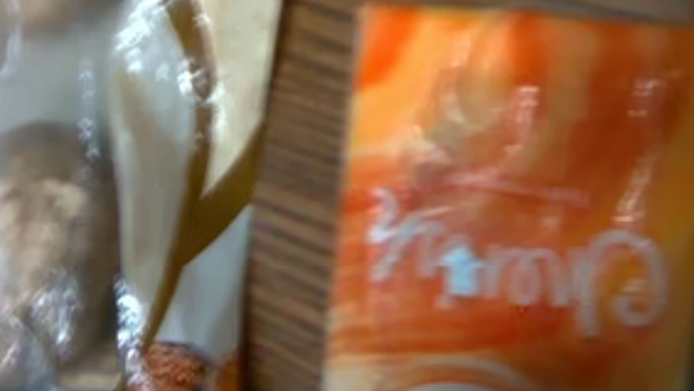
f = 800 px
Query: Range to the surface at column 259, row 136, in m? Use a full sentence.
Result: The camera sees the surface at column 259, row 136 at a depth of 0.154m.
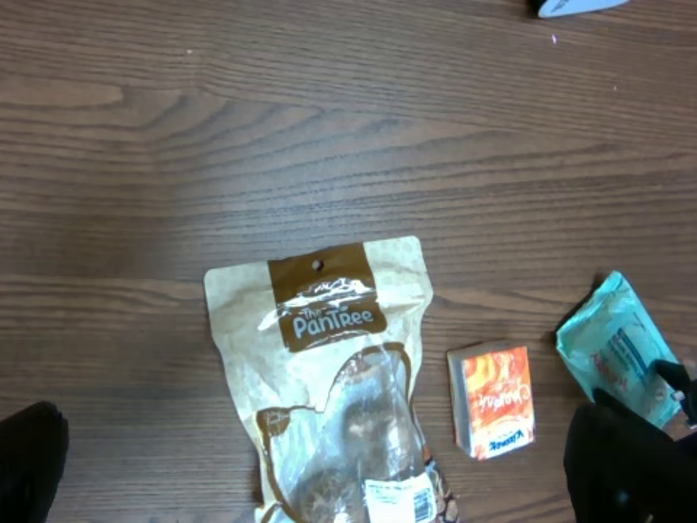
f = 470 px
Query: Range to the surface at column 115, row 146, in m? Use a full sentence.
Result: The camera sees the surface at column 115, row 146 at a depth of 0.290m.
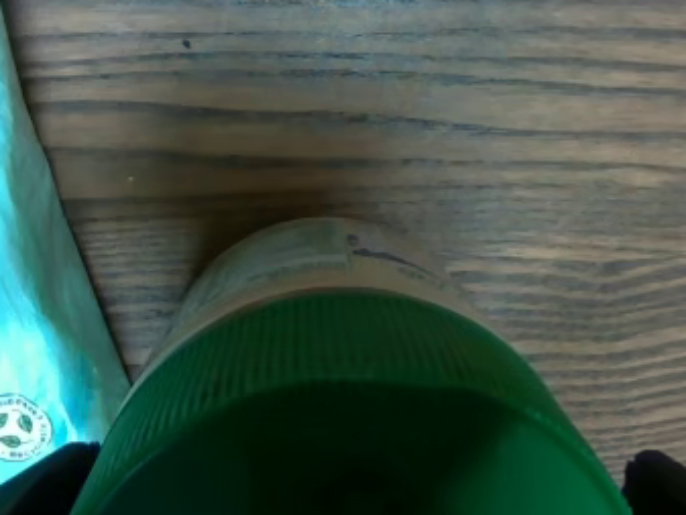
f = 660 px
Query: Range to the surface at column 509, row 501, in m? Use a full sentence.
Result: The camera sees the surface at column 509, row 501 at a depth of 0.065m.
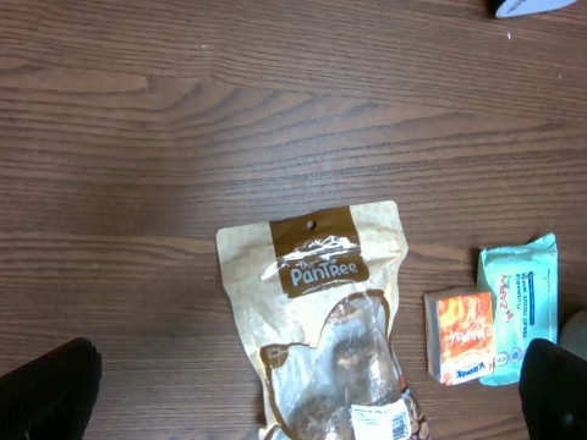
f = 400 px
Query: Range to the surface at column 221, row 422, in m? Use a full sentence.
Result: The camera sees the surface at column 221, row 422 at a depth of 0.326m.
